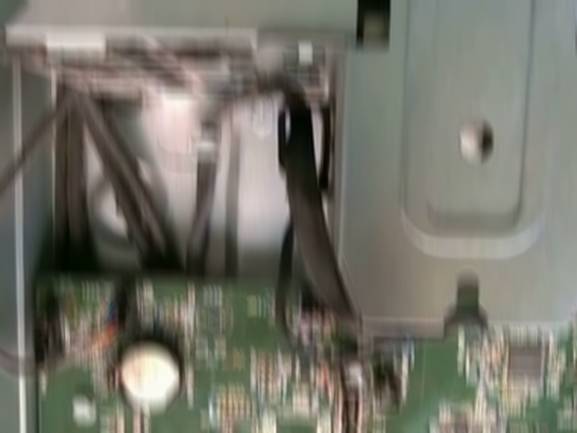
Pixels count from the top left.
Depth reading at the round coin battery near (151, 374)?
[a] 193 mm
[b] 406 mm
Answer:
[a] 193 mm
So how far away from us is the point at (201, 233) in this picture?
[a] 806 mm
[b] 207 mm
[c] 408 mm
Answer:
[b] 207 mm
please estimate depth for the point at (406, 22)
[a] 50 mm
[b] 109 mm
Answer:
[b] 109 mm
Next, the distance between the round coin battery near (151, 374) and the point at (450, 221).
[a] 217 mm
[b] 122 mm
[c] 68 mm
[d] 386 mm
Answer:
[b] 122 mm
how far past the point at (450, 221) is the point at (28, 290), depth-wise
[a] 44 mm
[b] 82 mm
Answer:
[b] 82 mm
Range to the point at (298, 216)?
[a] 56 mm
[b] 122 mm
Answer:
[b] 122 mm
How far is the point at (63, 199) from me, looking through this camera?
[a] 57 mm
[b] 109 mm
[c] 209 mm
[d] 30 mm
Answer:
[c] 209 mm
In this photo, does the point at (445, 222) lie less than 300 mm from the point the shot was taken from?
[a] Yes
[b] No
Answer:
[a] Yes
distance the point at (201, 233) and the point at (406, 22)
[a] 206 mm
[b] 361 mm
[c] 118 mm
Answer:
[c] 118 mm
